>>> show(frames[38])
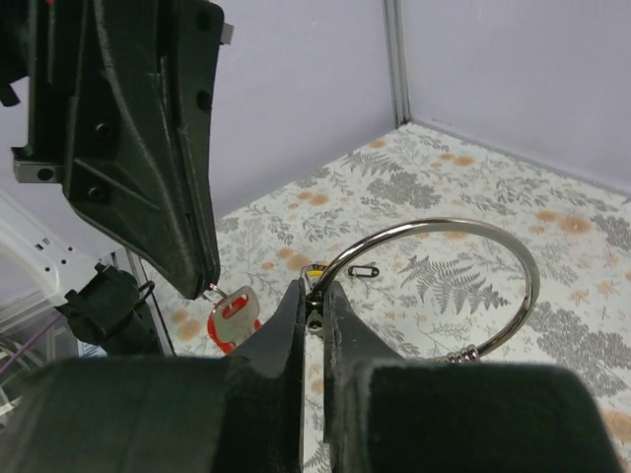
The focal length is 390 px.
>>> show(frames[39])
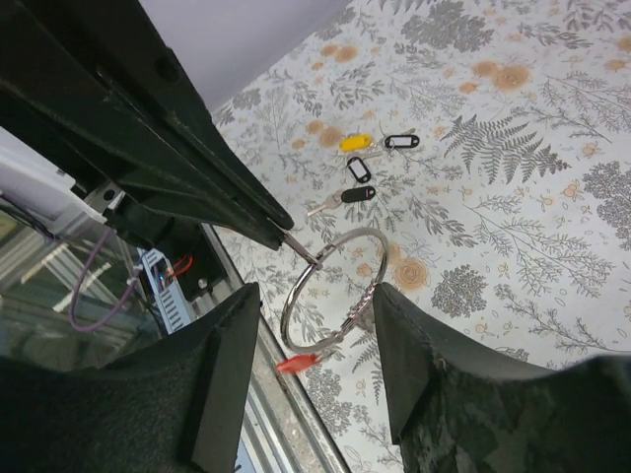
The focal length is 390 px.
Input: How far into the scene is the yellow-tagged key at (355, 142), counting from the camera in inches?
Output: Along the camera's viewing axis, the yellow-tagged key at (355, 142) is 22.4 inches out.
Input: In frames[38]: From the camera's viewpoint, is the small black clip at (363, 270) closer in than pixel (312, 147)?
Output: yes
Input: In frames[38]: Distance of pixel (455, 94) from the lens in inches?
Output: Relative to the camera, pixel (455, 94) sits at a depth of 32.9 inches.
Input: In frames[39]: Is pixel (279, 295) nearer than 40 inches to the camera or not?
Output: yes
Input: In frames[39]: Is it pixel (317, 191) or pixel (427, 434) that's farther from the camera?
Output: Between pixel (317, 191) and pixel (427, 434), the object deeper in the scene is pixel (317, 191).
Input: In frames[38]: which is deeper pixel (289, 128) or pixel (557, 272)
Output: Looking at pixel (289, 128) and pixel (557, 272), the one further back is pixel (289, 128).
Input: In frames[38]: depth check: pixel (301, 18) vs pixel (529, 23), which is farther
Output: Of pixel (301, 18) and pixel (529, 23), the more remote from the camera is pixel (301, 18).
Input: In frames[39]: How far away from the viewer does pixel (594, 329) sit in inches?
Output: The range from the camera to pixel (594, 329) is 14.5 inches.
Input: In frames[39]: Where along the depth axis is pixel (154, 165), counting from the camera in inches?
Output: The depth of pixel (154, 165) is 5.7 inches.
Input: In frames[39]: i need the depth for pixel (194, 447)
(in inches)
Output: Along the camera's viewing axis, pixel (194, 447) is 2.9 inches out.
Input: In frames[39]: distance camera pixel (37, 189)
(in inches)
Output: Relative to the camera, pixel (37, 189) sits at a depth of 28.4 inches.
